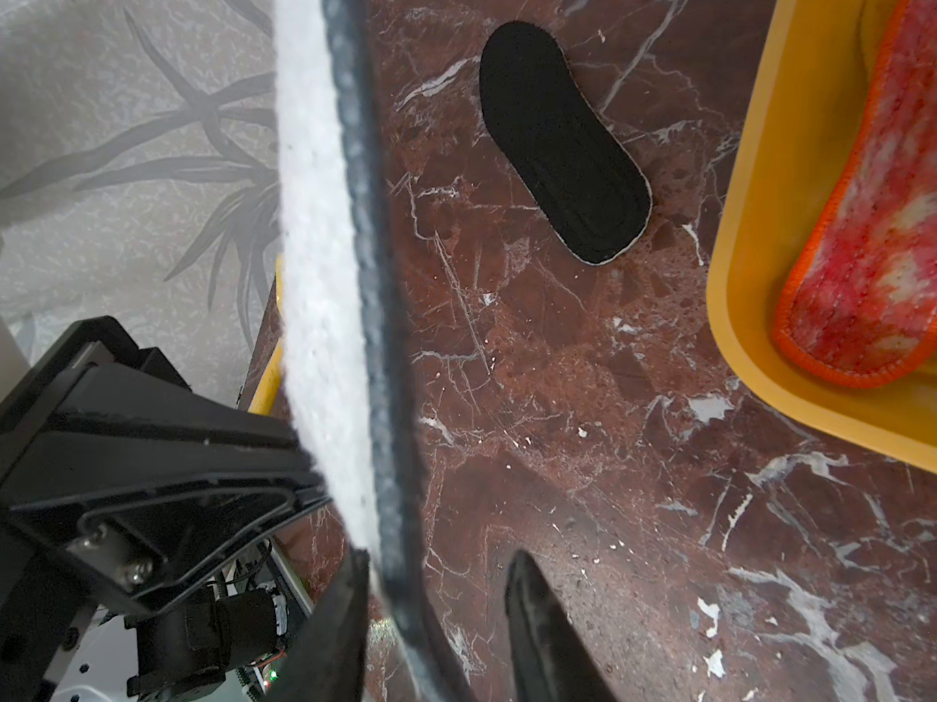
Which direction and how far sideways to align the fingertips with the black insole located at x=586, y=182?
Right: 4.2 in.
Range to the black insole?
12.7 in.
